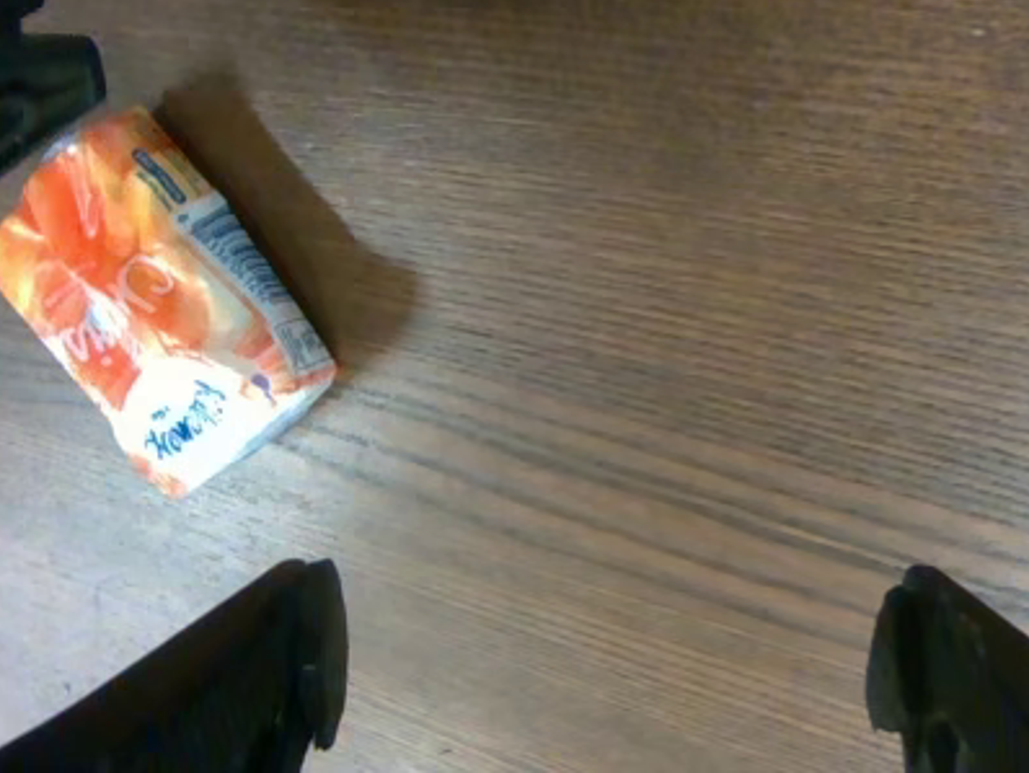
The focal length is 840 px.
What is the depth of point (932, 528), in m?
0.15
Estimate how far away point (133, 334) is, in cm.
17.8
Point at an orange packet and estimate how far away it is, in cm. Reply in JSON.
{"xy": [122, 259], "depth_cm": 17.7}
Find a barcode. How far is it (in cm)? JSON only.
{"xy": [215, 228], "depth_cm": 18.1}
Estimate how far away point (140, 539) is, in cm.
24.5
